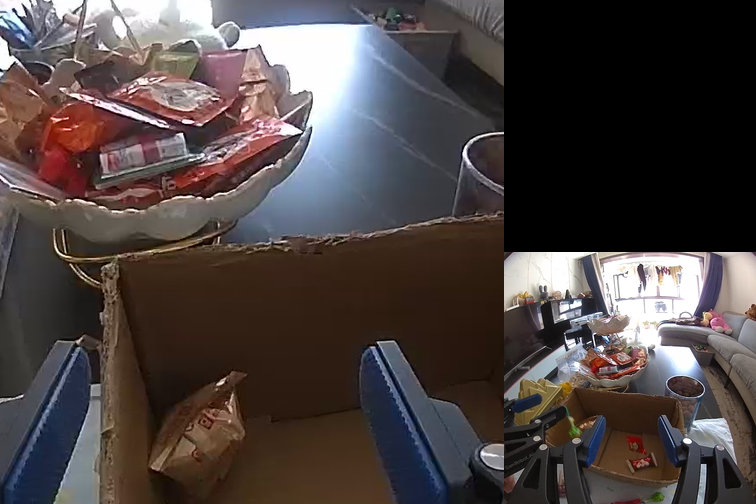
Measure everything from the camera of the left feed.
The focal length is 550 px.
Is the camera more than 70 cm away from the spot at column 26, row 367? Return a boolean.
false
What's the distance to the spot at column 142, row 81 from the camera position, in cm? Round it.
47 cm
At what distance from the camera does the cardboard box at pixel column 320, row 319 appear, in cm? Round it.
27 cm
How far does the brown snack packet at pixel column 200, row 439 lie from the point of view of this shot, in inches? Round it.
10 in
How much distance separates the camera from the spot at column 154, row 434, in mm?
273 mm
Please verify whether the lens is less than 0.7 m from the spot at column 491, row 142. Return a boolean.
true
